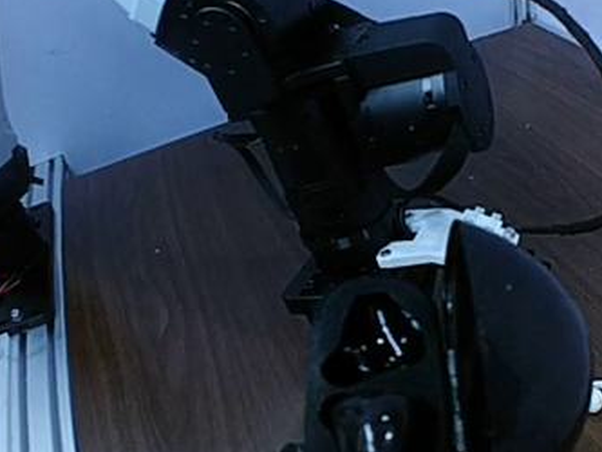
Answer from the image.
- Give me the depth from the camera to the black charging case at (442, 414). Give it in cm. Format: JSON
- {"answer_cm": 7.7}
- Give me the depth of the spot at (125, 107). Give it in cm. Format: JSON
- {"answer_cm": 78.4}
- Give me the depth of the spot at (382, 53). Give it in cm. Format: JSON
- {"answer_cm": 27.8}
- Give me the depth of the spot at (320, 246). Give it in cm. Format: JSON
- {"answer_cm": 35.1}
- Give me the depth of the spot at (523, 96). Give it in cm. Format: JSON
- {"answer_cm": 68.0}
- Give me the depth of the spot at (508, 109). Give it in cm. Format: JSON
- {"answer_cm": 66.6}
